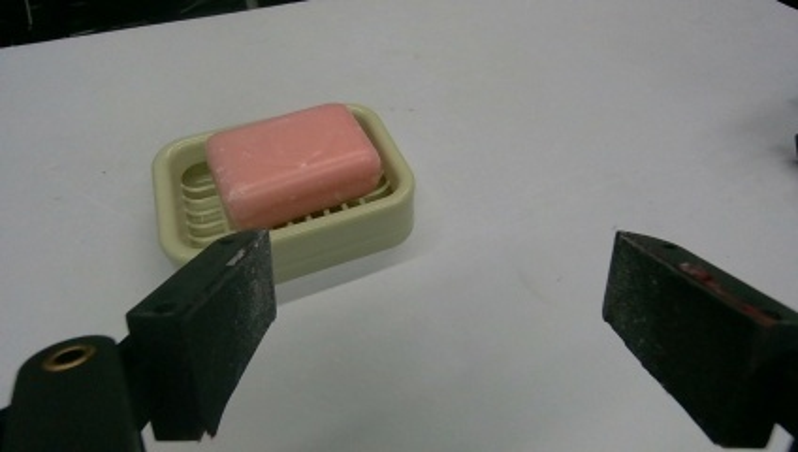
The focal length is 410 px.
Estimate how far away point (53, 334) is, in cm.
18.2
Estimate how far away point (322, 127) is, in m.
0.21
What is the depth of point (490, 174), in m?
0.26
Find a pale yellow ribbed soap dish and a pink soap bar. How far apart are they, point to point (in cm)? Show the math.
Pale yellow ribbed soap dish: pixel (347, 230), depth ≈ 19.5 cm
Pink soap bar: pixel (292, 162), depth ≈ 19.1 cm
Offset in the image plane ≈ 4.0 cm
Depth offset = 19.5 − 19.1 = 0.4 cm
Straight-line distance = √(offset in the image plane² + depth offset²) = √(4.0² + 0.4²) = 4.0 cm
